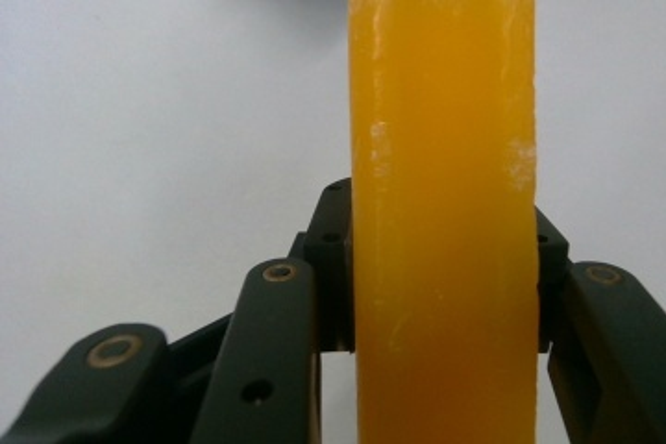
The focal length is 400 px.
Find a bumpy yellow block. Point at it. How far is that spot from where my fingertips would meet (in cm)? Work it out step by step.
Where the fingertips would meet: at (410, 204), depth: about 10.8 cm
Bumpy yellow block: at (443, 50), depth: about 7.0 cm
Forward = object depth - fingertip depth = 7.0 - 10.8 = -3.8 cm
Right of the fingertips: about 0.4 cm
Down from the fingertips: about -2.5 cm
Straight-line distance = sqrt(forward^2 + right^2 + down^2) = sqrt((-3.8)^2 + 0.4^2 + (-2.5)^2) = 4.6 cm
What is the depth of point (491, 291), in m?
0.073
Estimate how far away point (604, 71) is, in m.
0.209
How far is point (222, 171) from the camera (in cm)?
20.3
